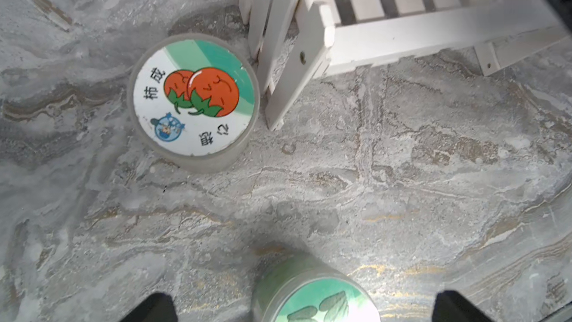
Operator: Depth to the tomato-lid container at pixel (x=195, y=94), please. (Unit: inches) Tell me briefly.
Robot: About 7 inches.
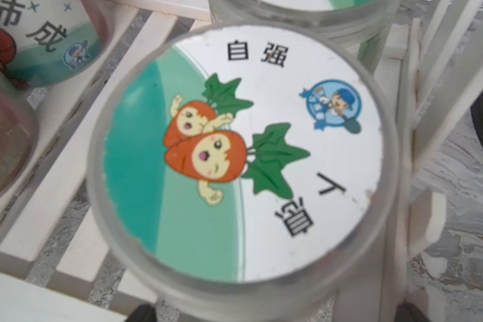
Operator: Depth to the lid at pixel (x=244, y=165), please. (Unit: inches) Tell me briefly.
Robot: About 4 inches.
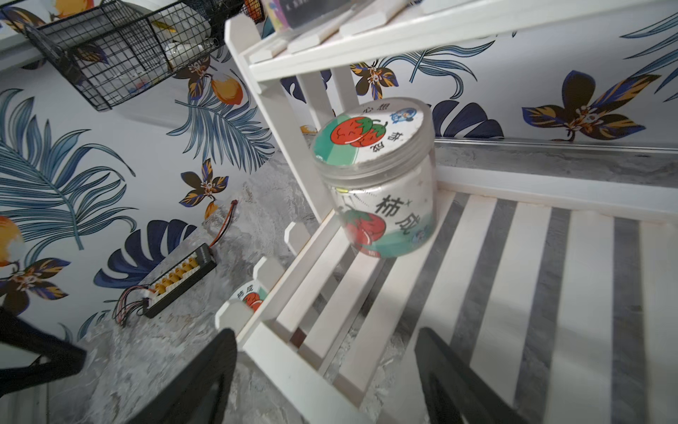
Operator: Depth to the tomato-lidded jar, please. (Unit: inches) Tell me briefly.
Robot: About 6 inches.
